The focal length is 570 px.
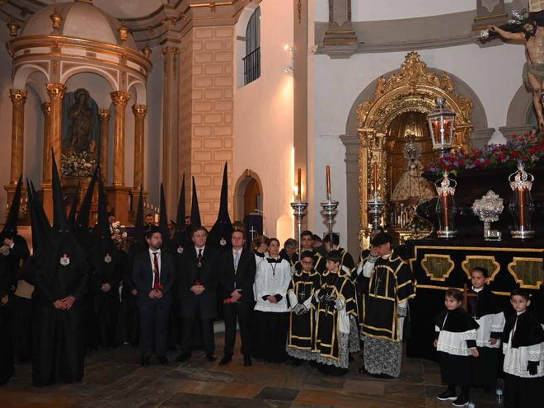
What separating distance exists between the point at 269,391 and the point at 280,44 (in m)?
10.8

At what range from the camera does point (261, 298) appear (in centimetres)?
739

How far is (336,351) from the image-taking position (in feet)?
21.5

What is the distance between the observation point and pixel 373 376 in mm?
6502

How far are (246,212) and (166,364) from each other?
9.97 metres

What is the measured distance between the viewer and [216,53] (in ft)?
57.9

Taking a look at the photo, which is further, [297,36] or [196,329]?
[297,36]

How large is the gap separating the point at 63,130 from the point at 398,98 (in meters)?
11.2

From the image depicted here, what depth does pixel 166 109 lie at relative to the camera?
753 inches

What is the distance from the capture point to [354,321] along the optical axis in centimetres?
746

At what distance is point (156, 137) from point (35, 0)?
582cm

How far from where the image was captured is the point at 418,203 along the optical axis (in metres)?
11.2

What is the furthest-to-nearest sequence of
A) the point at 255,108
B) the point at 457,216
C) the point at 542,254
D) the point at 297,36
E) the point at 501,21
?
1. the point at 255,108
2. the point at 297,36
3. the point at 501,21
4. the point at 457,216
5. the point at 542,254

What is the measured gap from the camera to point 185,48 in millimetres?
18587

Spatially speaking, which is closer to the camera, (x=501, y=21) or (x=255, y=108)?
(x=501, y=21)

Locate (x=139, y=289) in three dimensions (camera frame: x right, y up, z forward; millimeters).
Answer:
(-1701, -1103, 7327)

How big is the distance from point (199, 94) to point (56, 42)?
4.29 m

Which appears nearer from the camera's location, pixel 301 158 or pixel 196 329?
pixel 196 329

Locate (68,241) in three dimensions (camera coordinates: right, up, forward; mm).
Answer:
(-2313, -421, 6478)

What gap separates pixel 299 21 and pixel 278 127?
2.99 metres

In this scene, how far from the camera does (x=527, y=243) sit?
5927 mm

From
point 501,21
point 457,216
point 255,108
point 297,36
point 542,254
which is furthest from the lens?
point 255,108

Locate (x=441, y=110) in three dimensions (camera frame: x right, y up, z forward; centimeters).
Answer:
(247, 137, 821)
